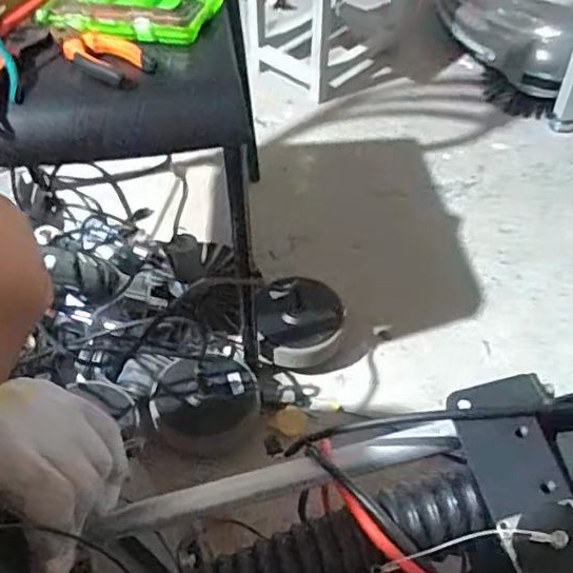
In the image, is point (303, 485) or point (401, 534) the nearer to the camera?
point (401, 534)

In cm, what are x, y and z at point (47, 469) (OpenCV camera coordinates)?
(-9.9, 7.6, 26.4)

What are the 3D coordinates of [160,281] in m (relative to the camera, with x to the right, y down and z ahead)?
(-0.206, -0.004, 1.087)

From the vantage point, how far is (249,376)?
90.2 centimetres

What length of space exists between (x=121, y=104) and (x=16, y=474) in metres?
0.51

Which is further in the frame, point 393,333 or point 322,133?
point 322,133

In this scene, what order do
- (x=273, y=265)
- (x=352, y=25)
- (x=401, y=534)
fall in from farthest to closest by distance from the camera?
(x=352, y=25)
(x=273, y=265)
(x=401, y=534)

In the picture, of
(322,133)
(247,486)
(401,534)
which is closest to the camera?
(401,534)

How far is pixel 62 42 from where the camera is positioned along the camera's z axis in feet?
2.37

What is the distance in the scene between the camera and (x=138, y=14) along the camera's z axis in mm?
727

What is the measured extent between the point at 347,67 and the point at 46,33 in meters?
0.87

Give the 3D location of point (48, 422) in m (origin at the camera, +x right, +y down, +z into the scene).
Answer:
(-0.105, 0.061, 0.285)

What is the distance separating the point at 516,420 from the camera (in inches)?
12.62

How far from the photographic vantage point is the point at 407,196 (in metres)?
1.26

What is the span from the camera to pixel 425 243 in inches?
47.49

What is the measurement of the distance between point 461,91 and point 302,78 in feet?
1.14

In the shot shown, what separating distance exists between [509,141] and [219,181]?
581 millimetres

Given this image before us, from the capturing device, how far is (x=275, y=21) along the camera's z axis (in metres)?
1.83

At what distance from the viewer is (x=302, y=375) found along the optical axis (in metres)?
0.97

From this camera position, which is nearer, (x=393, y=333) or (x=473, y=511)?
(x=473, y=511)

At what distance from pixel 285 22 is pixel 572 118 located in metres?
0.78

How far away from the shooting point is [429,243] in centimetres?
120.3

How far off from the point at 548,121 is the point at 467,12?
0.30 m
